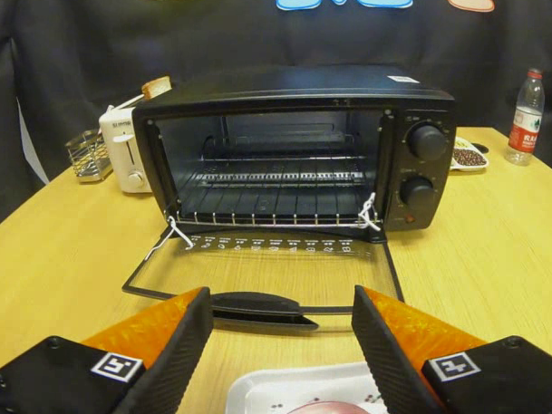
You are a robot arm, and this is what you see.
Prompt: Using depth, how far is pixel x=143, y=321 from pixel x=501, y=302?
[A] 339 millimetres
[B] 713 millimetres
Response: A

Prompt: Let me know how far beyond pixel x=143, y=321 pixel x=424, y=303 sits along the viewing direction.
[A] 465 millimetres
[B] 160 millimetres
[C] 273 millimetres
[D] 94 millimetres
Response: B

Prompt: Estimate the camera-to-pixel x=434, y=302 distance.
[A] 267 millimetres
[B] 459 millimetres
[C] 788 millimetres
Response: A

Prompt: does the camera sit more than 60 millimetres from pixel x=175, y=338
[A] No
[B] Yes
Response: B

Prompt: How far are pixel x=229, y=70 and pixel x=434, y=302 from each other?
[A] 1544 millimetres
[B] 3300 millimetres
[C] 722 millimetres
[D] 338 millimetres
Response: C

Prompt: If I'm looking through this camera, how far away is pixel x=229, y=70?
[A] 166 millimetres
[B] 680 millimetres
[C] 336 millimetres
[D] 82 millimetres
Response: B

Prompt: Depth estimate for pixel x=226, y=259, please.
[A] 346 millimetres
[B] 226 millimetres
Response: A

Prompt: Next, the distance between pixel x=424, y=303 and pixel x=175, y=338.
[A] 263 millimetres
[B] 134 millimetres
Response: A

